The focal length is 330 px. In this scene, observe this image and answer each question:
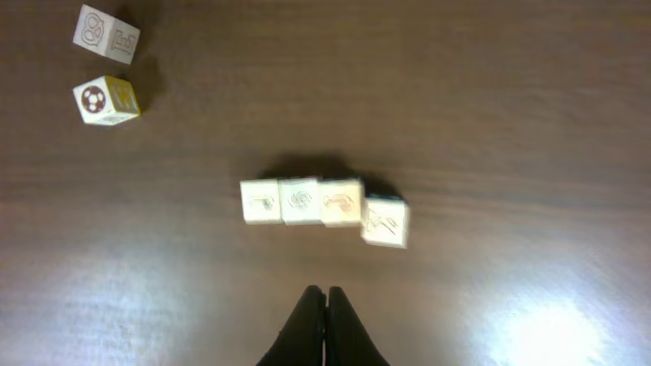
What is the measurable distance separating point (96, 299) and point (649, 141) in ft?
1.55

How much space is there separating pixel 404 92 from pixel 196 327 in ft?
0.89

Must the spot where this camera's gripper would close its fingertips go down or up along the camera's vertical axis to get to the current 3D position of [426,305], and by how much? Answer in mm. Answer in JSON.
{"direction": "down", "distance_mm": 65}

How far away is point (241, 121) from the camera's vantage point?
0.27m

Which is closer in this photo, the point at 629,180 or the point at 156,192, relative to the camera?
the point at 629,180

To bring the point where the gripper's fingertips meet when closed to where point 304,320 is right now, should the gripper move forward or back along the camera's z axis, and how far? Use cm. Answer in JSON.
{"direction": "back", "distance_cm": 2.4}

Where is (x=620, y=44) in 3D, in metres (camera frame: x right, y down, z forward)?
(0.201, -0.093, 0.221)

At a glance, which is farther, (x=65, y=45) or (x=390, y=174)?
(x=65, y=45)

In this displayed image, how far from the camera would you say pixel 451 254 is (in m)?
0.26

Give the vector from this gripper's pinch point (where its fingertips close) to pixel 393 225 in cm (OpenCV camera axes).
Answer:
(5.0, -0.5, 13.6)

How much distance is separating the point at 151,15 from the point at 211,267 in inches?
8.57

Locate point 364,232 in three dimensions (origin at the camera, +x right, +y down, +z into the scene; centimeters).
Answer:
(3.0, 3.6, 23.8)

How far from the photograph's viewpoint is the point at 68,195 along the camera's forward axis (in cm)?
30.3

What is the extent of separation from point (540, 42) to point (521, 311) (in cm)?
20.0

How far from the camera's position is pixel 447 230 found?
0.833ft

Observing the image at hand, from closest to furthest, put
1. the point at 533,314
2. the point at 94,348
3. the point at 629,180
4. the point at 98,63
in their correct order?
the point at 629,180 → the point at 533,314 → the point at 98,63 → the point at 94,348

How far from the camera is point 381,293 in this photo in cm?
26.8

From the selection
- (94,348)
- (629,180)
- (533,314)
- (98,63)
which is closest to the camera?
(629,180)

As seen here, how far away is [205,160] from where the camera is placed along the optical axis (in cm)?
27.7

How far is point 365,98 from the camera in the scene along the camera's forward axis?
0.823ft

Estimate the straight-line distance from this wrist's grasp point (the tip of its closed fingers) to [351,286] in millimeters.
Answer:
186

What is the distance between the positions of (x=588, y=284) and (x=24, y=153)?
0.49m

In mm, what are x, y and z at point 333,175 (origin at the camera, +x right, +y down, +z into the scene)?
(8, -5, 262)

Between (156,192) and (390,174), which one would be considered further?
(156,192)

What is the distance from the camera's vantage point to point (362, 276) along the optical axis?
0.27 meters

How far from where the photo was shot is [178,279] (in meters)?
0.30

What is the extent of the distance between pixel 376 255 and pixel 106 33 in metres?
0.27
